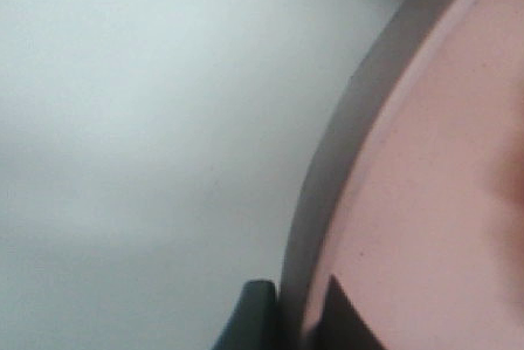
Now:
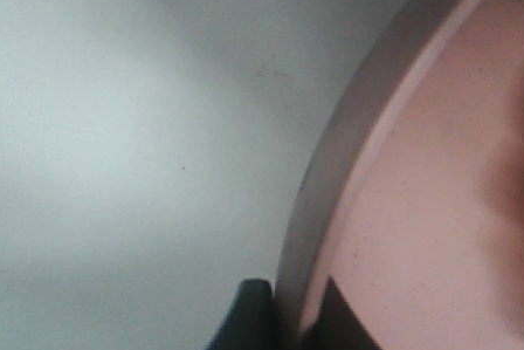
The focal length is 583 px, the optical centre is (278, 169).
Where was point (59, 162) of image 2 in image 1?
[247, 76]
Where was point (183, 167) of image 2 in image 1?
[343, 83]
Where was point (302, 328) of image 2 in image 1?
on the gripper
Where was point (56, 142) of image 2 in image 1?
[245, 57]
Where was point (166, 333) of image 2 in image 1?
hidden
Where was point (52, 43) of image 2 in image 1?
out of view
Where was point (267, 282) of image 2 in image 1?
on the gripper
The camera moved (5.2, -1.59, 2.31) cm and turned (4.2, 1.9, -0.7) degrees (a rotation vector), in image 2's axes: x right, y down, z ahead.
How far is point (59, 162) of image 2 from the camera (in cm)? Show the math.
Match in image 1: (247, 76)
Lens distortion: small
Without the rotation = (247, 76) rotated by (-4.2, -1.9, 0.7) degrees = (229, 119)
Parallax in x = 229 - 59 = 170 px
Pixels from centre = 229 - 278 = -49 px
Depth = (focal length · move right - pixels from centre · move ahead) / parallax = (583 · 5.2 - (-49) · 2.31) / 170 = (3031.6 - (-113.19)) / 170 = 3144.79 / 170 = 18.5 cm
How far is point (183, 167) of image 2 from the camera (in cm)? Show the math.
Match in image 1: (343, 83)
Lens distortion: small
Without the rotation = (343, 83) rotated by (-4.2, -1.9, 0.7) degrees = (324, 127)
Parallax in x = 324 - 183 = 141 px
Pixels from centre = 324 - 278 = 46 px
Depth = (focal length · move right - pixels from centre · move ahead) / parallax = (583 · 5.2 - 46 · 2.31) / 141 = (3031.6 - 106.26) / 141 = 2925.34 / 141 = 20.7 cm
